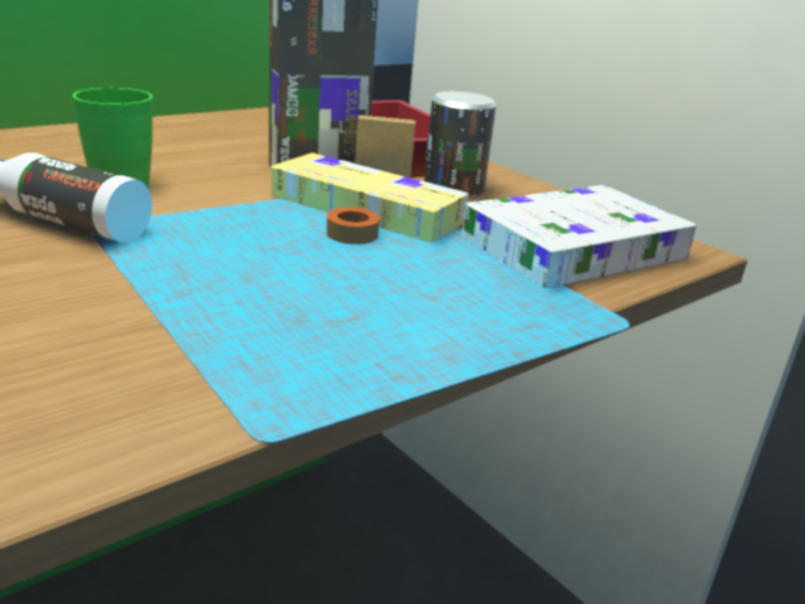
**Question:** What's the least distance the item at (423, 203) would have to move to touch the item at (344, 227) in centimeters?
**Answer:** ~0.8 cm

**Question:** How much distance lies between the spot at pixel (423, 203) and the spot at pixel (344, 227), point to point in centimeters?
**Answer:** ~8.6 cm

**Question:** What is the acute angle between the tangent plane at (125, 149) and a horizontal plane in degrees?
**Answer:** ~84 deg

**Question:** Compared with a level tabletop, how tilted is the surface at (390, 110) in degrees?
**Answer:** ~90 deg

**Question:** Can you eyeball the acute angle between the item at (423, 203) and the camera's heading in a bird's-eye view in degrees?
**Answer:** ~62 deg

